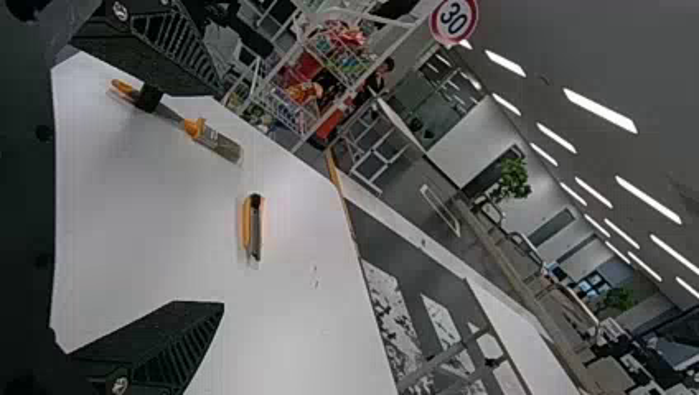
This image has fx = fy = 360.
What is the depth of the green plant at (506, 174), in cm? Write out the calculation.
Real size ≈ 76.1 cm
Edges: (503, 159), (511, 196)
Size in the image = √((511 - 503)² + (196 - 159)²) = 38 px
Depth = focal length × real size / size in the image = 360 × 76.1 / 38 = 720.9 cm
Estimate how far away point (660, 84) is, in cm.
327.5
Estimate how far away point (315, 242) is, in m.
0.69
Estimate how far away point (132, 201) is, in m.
0.43
